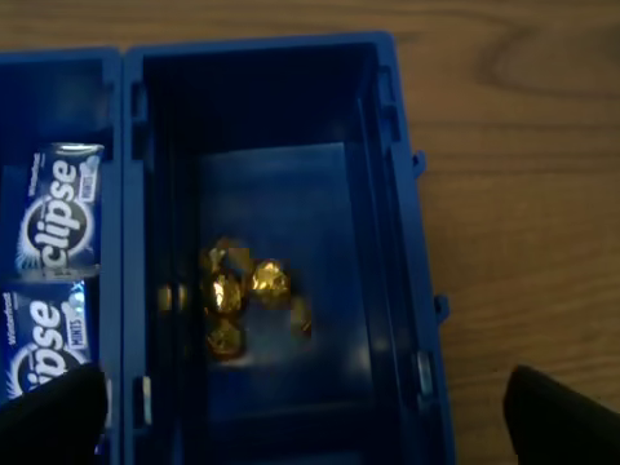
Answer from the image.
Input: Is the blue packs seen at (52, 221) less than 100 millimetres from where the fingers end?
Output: No
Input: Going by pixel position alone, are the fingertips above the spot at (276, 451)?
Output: Yes
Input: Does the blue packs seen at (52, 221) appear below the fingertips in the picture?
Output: No
